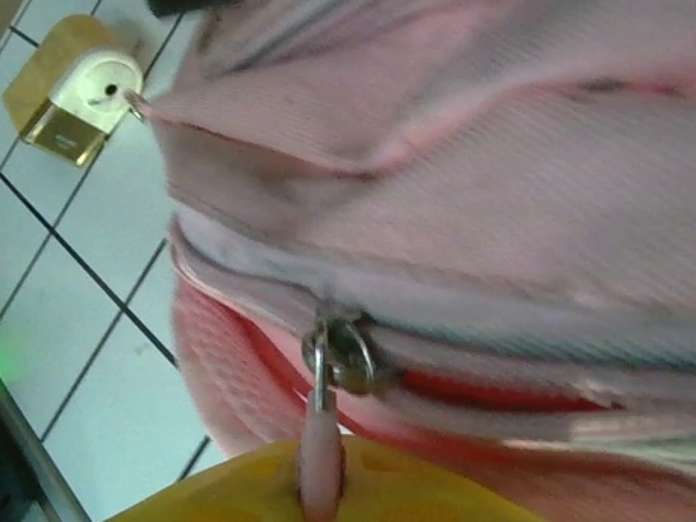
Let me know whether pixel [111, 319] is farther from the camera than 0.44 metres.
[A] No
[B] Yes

[A]

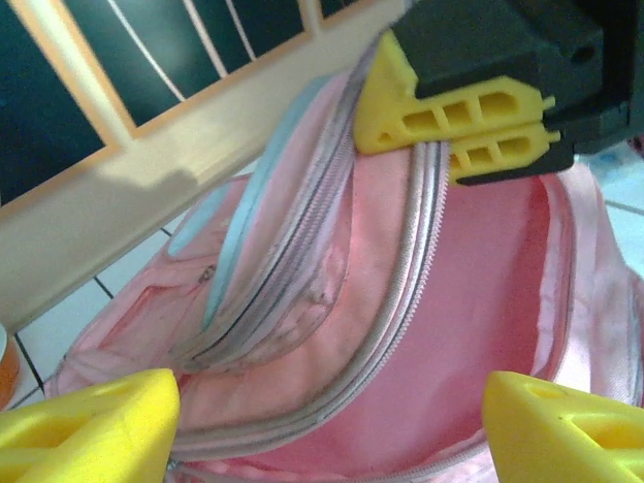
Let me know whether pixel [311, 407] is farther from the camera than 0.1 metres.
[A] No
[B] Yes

[B]

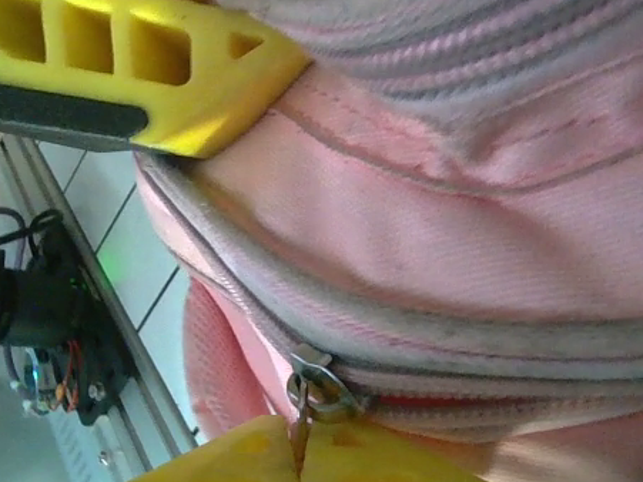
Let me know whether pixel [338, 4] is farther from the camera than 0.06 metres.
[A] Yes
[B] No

[A]

